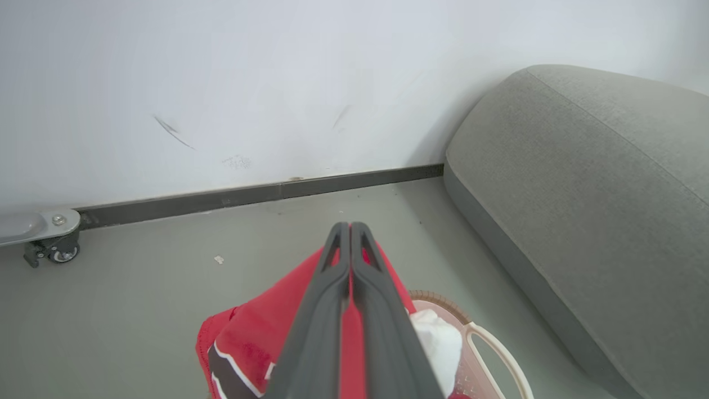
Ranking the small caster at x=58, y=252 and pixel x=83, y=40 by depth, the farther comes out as the small caster at x=58, y=252.
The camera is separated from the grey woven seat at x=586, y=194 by 37.9 centimeters.
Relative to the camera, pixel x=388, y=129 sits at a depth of 55.4 centimeters.
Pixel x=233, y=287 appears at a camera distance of 44.1 centimeters.
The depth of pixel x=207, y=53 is 32.4 centimeters.
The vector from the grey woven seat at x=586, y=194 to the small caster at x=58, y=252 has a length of 76.4 centimeters.
